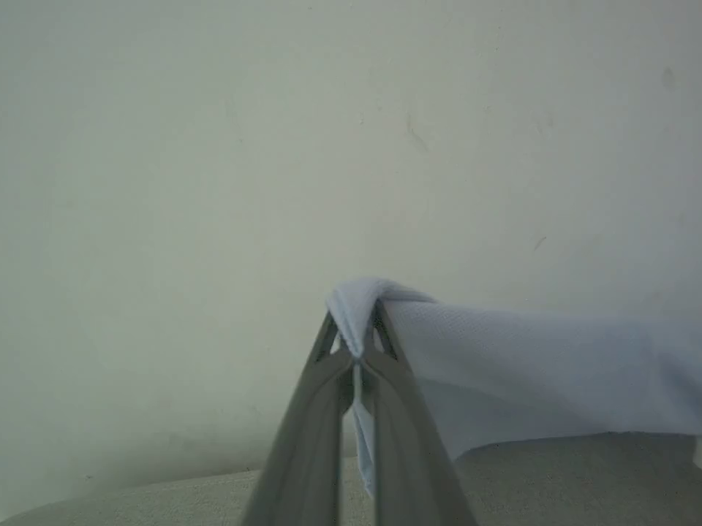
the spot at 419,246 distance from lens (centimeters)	31.3
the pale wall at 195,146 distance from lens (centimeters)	26.7
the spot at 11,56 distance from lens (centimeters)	23.3
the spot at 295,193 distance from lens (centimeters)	28.6
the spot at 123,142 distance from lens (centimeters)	26.4
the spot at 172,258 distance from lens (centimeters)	31.3
